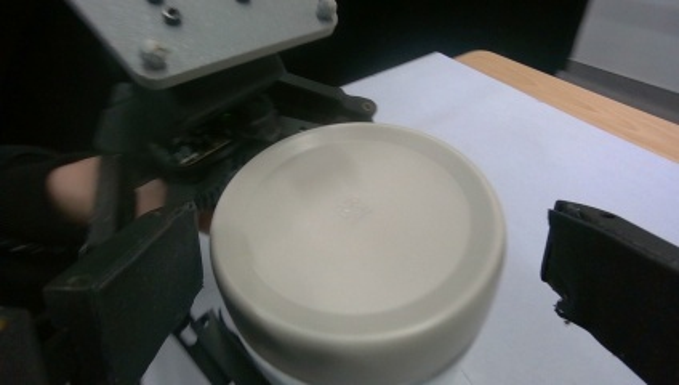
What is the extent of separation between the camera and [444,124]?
0.43m

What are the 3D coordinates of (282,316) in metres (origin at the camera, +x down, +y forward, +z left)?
(0.024, 0.067, 0.011)

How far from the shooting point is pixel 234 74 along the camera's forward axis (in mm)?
113

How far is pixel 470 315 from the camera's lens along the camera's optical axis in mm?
69

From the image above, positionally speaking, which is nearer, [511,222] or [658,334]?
[658,334]

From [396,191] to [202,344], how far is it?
238 millimetres

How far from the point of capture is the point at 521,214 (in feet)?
1.04

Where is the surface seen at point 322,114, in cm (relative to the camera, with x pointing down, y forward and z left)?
(-3.5, 15.9, 0.7)

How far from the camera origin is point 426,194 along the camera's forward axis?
3.45 inches

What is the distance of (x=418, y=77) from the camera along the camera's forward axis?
51.7cm

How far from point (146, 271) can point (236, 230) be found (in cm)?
2.1

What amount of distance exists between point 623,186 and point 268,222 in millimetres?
373

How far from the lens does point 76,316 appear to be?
54 mm

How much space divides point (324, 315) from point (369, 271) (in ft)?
0.04

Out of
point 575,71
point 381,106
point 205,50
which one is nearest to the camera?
point 205,50

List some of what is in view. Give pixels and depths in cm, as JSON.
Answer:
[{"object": "round cream lid", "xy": [357, 220], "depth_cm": 8.3}]

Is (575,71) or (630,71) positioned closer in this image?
(630,71)

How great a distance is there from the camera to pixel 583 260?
73 millimetres
